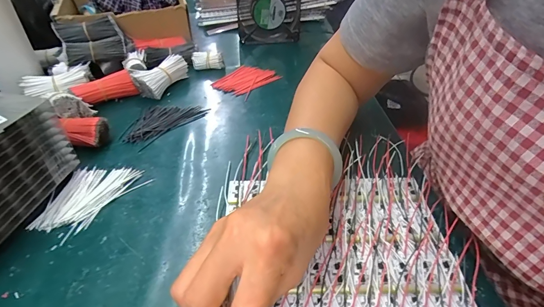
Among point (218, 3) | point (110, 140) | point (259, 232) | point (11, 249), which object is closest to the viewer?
point (259, 232)

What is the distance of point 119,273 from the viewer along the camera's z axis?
0.269 metres

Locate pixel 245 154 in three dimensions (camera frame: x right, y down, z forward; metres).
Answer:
(-0.032, 0.001, 0.389)

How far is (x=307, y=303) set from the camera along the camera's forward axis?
0.245 metres

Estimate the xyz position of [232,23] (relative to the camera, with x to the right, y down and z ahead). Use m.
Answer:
(-0.083, -0.276, 0.697)

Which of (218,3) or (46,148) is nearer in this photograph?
(46,148)

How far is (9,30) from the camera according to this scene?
535 millimetres

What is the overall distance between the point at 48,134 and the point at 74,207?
0.253 ft

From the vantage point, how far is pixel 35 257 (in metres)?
0.282

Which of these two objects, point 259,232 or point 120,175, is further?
point 120,175

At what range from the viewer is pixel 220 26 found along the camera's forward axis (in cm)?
70.1

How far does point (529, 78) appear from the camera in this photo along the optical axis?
186 millimetres

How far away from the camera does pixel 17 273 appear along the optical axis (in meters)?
0.270

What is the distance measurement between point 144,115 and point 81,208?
0.561 ft

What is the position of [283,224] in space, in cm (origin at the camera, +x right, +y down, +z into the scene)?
(0.7, 4.3, 20.1)

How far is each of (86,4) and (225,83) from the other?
35.7 centimetres

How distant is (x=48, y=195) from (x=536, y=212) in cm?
40.8

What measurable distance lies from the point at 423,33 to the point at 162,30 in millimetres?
450

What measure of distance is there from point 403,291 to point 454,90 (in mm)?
155

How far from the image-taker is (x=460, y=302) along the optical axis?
247mm

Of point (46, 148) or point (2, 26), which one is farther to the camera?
point (2, 26)

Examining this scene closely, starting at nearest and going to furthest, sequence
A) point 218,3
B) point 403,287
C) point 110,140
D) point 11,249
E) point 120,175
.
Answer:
point 403,287, point 11,249, point 120,175, point 110,140, point 218,3

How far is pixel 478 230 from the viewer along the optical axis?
247 mm
